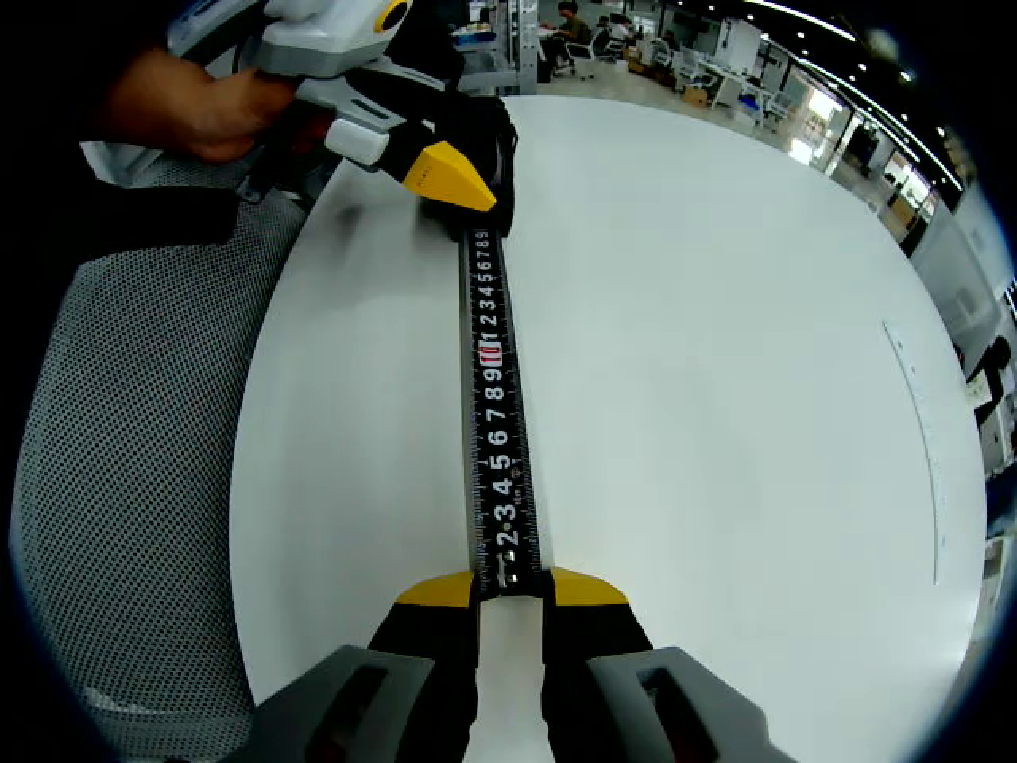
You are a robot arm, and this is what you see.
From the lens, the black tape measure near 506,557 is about 10.8 cm away.
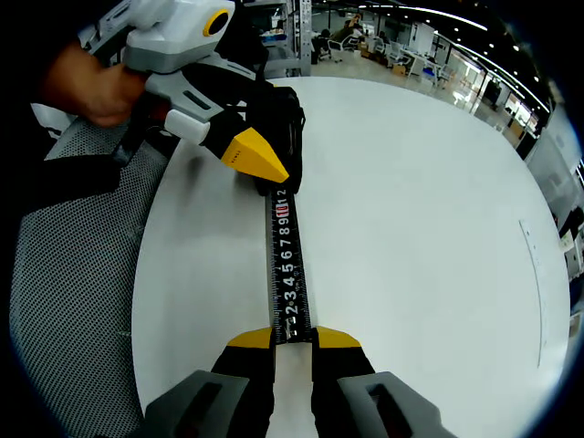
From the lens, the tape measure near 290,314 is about 11.1 cm away.
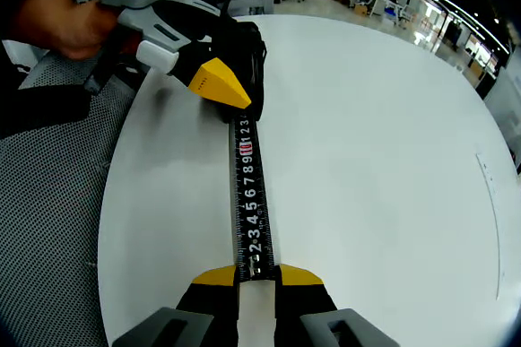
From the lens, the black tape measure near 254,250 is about 11.1 cm away.
